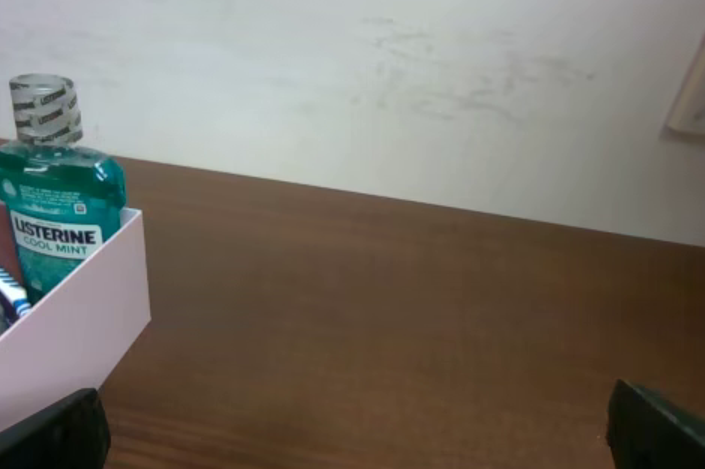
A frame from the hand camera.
**Question:** Moving forward 40 centimeters along where it's aimed, does the hand stay short of the teal mouthwash bottle at pixel (56, 179)? Reply YES or NO.
**Answer:** NO

**Question:** How much lateral travel brings the tool tip in line with the teal mouthwash bottle at pixel (56, 179)? Use a full sentence.
**Answer:** To be in line with the teal mouthwash bottle at pixel (56, 179), the fingertips should slide 16.4 centimeters left.

**Question:** left or right for the toothbrush at pixel (3, 282)
Use a full sentence.
**Answer:** To grasp the toothbrush at pixel (3, 282), the jaws have to slide left.

**Question:** Estimate the camera's range to the toothbrush at pixel (3, 282). Use a full sentence.
**Answer:** In camera coordinates, the toothbrush at pixel (3, 282) has a depth of 31.6 centimeters.

